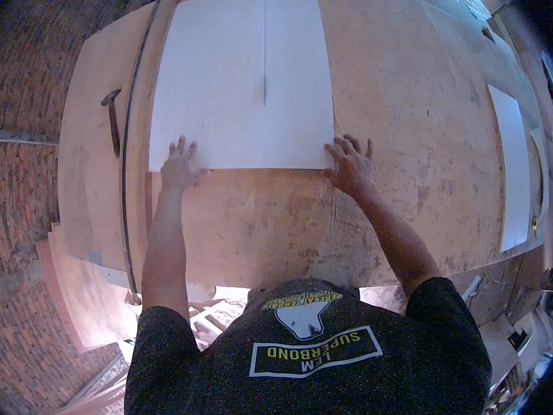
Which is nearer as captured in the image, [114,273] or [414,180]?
[414,180]

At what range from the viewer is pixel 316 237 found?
56.8cm

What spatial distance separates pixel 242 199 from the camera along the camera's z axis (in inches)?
22.36

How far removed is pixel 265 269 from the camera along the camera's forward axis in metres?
0.583

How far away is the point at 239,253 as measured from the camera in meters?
0.582

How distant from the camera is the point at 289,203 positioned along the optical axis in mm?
564

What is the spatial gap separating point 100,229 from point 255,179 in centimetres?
63.5

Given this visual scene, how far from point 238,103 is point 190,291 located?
58.8 centimetres

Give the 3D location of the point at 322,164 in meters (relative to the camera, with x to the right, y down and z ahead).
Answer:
(0.120, -0.112, 0.538)

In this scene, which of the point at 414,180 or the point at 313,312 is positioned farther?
the point at 414,180

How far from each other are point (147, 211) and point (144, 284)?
324 millimetres

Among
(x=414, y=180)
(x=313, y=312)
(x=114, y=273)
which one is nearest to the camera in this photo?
(x=313, y=312)

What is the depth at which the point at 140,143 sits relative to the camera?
53.7 cm

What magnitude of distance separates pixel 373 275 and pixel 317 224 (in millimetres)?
238

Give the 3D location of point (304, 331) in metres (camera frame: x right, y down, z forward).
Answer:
(0.040, 0.163, 0.247)

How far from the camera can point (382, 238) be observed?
418 mm

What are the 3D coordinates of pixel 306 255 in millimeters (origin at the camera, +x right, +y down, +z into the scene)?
(85, 132, 574)

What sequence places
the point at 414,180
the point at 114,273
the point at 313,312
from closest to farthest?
1. the point at 313,312
2. the point at 414,180
3. the point at 114,273

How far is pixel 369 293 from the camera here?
1293mm

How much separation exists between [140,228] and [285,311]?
0.514 m

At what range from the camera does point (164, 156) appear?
0.542 meters

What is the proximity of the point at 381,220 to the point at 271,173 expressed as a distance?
30.0cm
